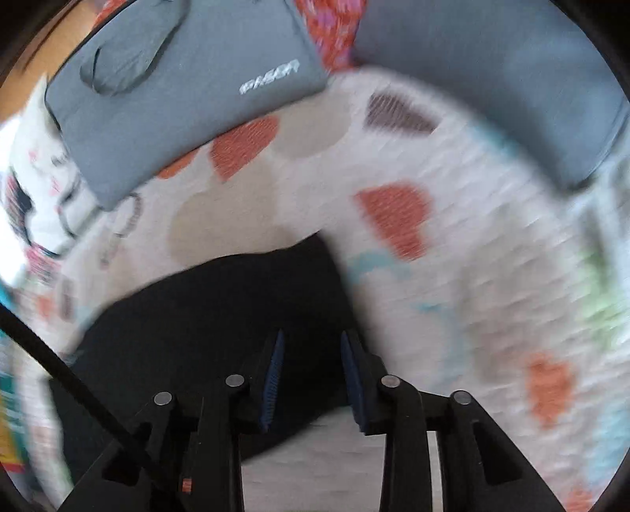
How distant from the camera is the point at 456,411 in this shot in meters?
0.060

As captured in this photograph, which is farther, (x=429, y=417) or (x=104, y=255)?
(x=104, y=255)

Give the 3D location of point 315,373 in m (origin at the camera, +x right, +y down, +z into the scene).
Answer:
(0.002, 0.059, 0.130)

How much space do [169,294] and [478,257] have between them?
0.762 ft

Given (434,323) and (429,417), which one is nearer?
(429,417)

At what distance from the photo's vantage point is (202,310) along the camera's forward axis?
158mm

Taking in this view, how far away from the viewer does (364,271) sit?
0.495 feet

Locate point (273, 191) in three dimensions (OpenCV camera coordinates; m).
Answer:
(-0.031, -0.064, 0.187)

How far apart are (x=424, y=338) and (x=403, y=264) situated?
0.159 feet

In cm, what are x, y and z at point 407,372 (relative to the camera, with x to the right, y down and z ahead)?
(5.5, 5.9, 12.4)

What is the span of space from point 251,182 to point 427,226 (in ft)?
0.483

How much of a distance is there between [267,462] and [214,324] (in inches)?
3.95

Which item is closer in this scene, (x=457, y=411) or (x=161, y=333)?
(x=457, y=411)

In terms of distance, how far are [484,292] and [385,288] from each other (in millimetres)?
69

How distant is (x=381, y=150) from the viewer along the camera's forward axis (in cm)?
17.9

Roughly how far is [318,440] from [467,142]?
10.31 inches

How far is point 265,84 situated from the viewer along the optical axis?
0.203m

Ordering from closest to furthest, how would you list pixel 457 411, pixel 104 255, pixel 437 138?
pixel 457 411 < pixel 437 138 < pixel 104 255

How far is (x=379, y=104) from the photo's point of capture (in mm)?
197

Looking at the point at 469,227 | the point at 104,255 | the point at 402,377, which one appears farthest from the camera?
the point at 104,255

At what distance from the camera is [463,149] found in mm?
163

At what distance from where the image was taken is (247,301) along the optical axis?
153mm

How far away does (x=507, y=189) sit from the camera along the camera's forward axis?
14.4 cm
